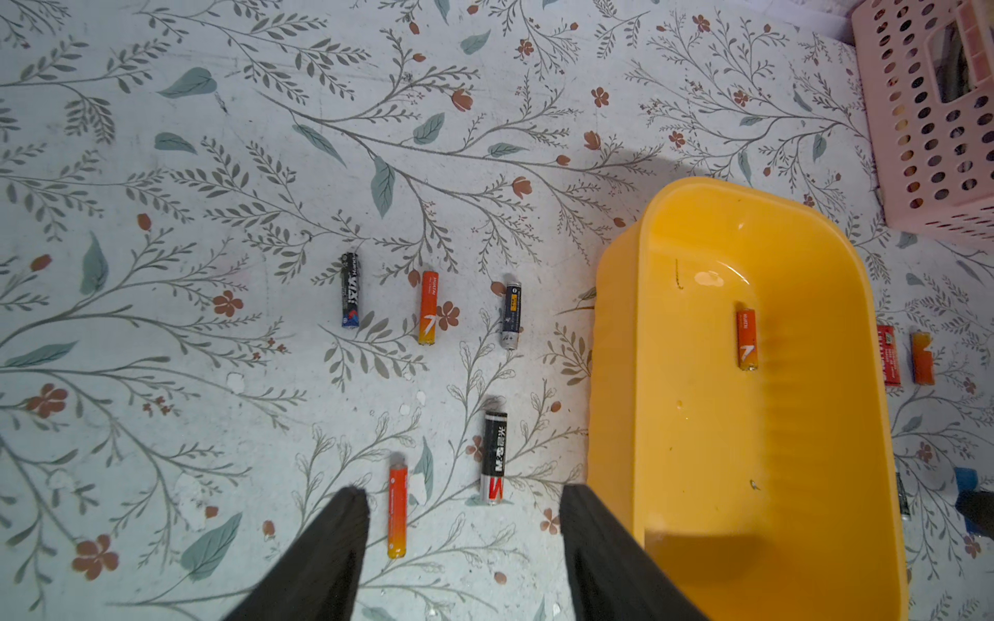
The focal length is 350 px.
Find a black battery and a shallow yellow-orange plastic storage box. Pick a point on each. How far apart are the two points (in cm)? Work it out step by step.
Black battery: at (350, 260), depth: about 21.0 cm
Shallow yellow-orange plastic storage box: at (743, 464), depth: about 24.2 cm
Gap in the image plane: about 29.2 cm
Depth gap = 24.2 - 21.0 = 3.2 cm
Distance = sqrt(gap in the image plane^2 + depth gap^2) = sqrt(29.2^2 + 3.2^2) = 29.4 cm
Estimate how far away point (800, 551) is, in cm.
21.9
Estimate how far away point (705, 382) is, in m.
0.247
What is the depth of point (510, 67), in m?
0.269
